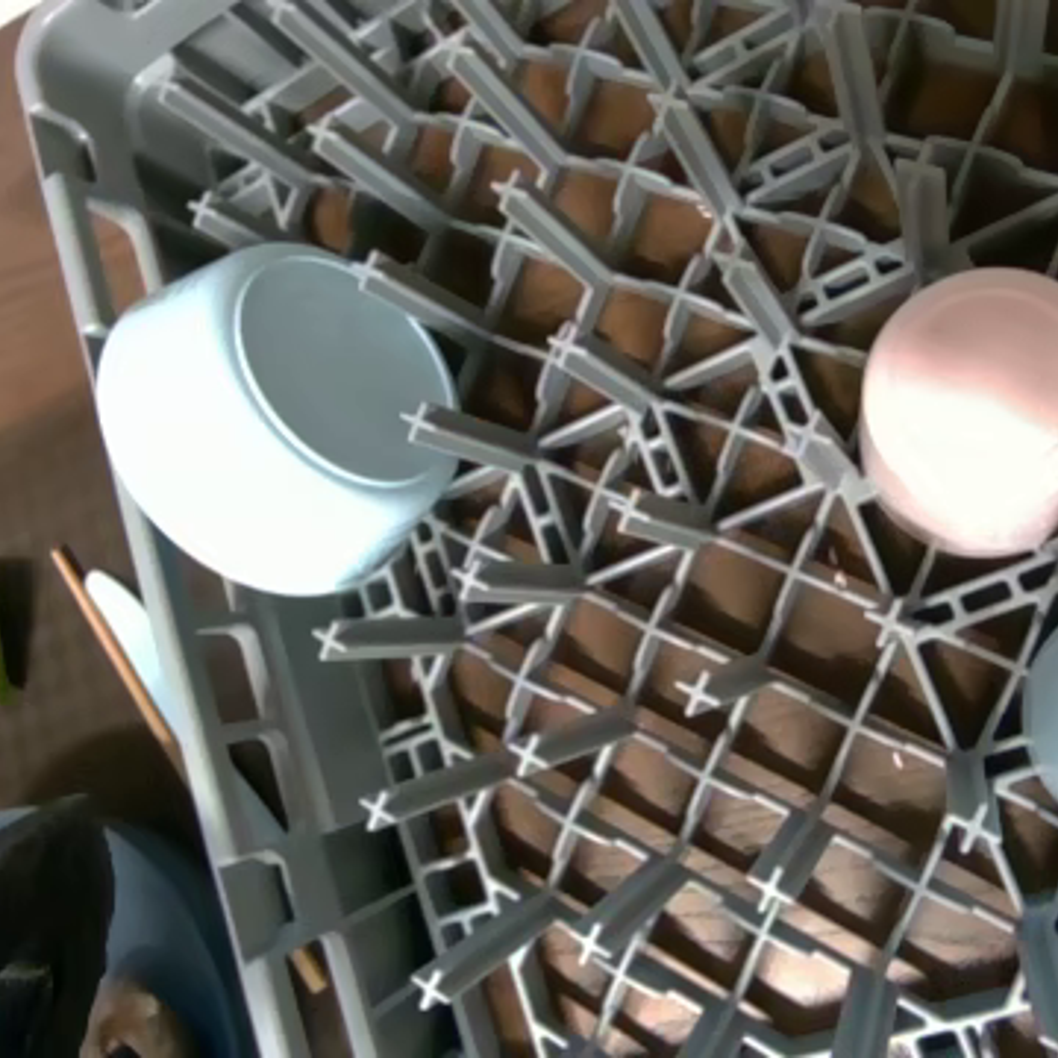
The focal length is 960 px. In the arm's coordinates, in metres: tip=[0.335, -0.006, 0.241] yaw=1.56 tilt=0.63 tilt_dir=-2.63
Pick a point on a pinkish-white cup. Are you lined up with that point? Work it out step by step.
Pinkish-white cup: pixel (991, 368)
Going straight down, the gripper lands at: (856, 706)
Error right in the picture ≈ 0.042 m
Error up in the picture ≈ 0.084 m
Picture right, in the arm's axes = (cos(yaw), sin(yaw)) = (cos(1.56), sin(1.56)) = (0.011, 1.000)
Picture up, in the arm's axes = (-sin(yaw), cos(yaw)) = (-1.000, 0.011)
Move = error right × picture right + error up × picture up = 0.042 × (0.011, 1.000) + 0.084 × (-1.000, 0.011) = (-0.084, 0.043) m
Goal = tip + move = (0.335, -0.006) + (-0.084, 0.043) = (0.251, 0.037) m
Distance to move = √((-0.084)² + 0.043²) = 0.094 m
Lined up (within 0.02 m)? 0.094 ≥ 0.02, so no
